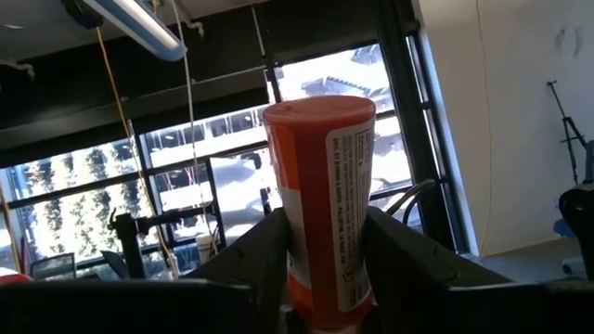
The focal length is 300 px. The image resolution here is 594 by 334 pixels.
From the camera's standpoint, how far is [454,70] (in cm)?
250.2

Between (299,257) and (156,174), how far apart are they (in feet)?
10.826

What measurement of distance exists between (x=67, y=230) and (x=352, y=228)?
397.6 centimetres

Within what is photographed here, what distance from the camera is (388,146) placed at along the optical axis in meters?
3.002

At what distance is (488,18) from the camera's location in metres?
2.444

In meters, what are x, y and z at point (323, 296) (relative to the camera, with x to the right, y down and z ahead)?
(0.008, 0.041, 0.097)

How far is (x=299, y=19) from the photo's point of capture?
2.887m

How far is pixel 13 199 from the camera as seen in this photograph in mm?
3151

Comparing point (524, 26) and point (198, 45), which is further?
point (198, 45)

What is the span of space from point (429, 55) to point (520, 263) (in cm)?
190.2

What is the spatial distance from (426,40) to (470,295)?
9.555ft

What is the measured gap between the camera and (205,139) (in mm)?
3057

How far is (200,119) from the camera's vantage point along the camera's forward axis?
3.047 m

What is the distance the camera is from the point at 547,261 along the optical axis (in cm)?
240.9

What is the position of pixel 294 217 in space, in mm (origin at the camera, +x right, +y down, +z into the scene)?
(-1, 14, 91)

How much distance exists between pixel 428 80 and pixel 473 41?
1.464 feet

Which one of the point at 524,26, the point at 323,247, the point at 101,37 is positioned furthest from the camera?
the point at 101,37

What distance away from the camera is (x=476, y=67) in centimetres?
248.7

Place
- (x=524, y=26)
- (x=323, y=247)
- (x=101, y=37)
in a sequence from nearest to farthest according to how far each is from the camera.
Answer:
(x=323, y=247) < (x=524, y=26) < (x=101, y=37)

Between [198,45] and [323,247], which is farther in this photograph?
[198,45]

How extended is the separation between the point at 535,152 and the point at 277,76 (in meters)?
2.401

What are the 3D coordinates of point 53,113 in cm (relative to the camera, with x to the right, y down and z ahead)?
(-249.6, -57.2, 301.7)
